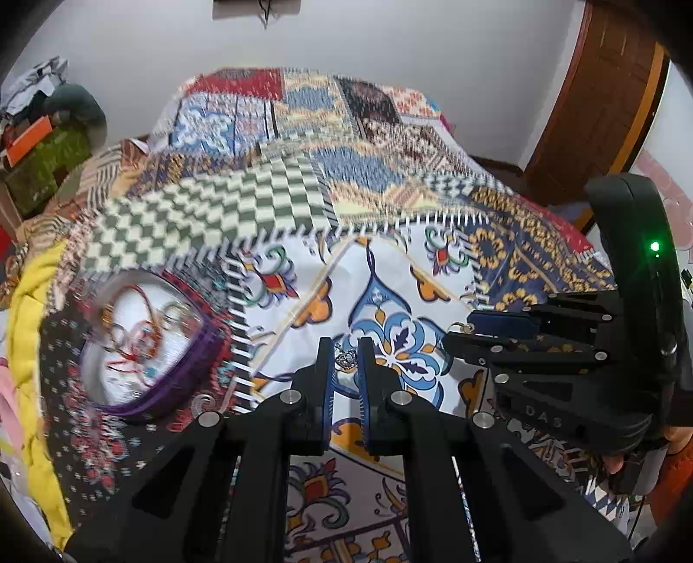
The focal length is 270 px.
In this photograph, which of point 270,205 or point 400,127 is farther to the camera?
point 400,127

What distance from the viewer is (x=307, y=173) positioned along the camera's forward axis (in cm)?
24.6

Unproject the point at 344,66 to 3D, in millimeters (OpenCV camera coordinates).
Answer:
(-17, -1098, 1050)

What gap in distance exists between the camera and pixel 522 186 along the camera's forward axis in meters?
1.70

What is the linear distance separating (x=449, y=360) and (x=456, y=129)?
1.82m

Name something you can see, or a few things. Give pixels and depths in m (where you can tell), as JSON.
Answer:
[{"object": "bedspread", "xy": [390, 277], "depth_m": 0.193}, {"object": "small silver crown ring", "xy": [345, 358]}]

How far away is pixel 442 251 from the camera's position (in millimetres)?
217

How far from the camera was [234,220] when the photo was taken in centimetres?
19.5

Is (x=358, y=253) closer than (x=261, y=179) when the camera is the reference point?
Yes

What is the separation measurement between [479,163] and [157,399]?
2.20 metres

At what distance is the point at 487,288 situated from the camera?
21.5cm

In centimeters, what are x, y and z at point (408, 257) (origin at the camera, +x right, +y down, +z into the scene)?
(4.7, -1.7, 20.1)

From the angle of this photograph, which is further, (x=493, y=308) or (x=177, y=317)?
(x=493, y=308)

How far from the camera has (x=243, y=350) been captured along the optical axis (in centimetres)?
15.7

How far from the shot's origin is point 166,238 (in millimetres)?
189

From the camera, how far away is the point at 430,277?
205 mm

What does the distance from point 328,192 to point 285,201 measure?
0.04 metres

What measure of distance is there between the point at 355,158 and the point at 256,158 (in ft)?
0.52
